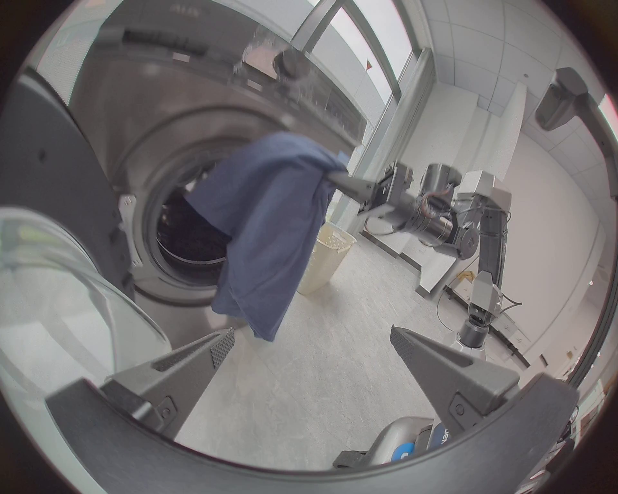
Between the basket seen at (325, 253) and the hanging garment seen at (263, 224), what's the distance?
61 centimetres.

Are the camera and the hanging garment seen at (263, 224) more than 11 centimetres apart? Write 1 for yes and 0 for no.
1

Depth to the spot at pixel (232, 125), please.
21 centimetres.

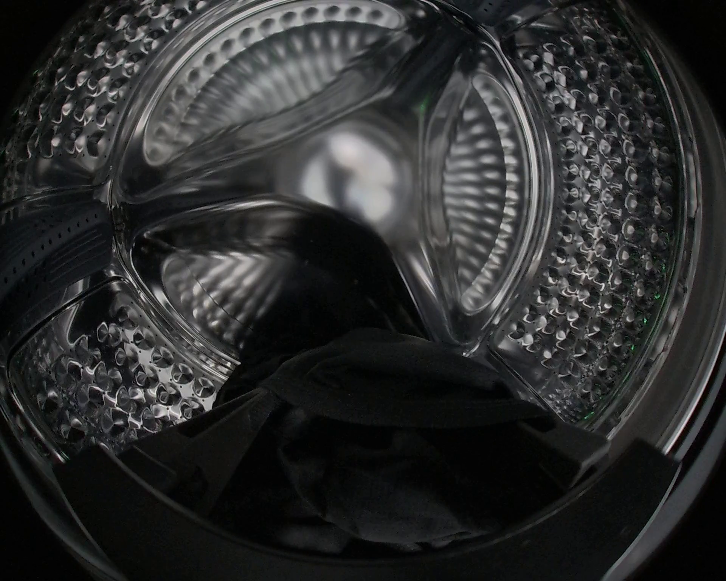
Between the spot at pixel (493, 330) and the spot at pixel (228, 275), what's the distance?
33 centimetres.

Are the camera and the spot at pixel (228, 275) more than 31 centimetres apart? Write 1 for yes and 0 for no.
0

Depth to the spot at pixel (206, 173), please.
11 centimetres.

